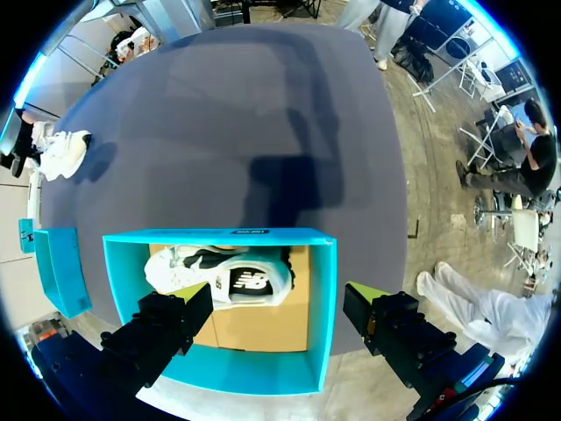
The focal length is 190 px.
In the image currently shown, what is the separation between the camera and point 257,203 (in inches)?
13.83

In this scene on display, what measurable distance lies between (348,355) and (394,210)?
4.826ft

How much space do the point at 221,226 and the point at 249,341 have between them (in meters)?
0.27

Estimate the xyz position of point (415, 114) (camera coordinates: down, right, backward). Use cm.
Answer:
(-89.3, 121.3, -114.4)

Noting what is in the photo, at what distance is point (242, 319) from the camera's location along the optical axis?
34.7cm

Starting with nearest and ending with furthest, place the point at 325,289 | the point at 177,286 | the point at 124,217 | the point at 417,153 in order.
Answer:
the point at 325,289 < the point at 177,286 < the point at 124,217 < the point at 417,153

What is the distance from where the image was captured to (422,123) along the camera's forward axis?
1147 millimetres

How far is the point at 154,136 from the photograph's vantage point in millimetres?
347

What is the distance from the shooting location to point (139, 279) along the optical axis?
0.966ft

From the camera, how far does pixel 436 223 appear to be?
116.7cm

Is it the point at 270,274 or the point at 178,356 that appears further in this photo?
the point at 178,356

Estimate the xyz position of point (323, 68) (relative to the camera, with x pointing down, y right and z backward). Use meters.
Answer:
(-0.367, 0.112, -0.352)

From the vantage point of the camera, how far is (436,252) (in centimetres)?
116.9

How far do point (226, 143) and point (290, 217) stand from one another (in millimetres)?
198

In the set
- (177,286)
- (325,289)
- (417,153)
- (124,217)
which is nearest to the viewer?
(325,289)

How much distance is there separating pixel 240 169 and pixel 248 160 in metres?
0.02

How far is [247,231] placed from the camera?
28.9 centimetres

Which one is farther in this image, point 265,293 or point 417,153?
point 417,153

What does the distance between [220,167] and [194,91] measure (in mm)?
227

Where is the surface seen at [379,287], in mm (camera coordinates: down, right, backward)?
(167, 231, -357)

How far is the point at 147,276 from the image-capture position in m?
0.28

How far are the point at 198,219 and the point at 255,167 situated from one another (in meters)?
0.15

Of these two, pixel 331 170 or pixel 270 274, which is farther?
pixel 331 170
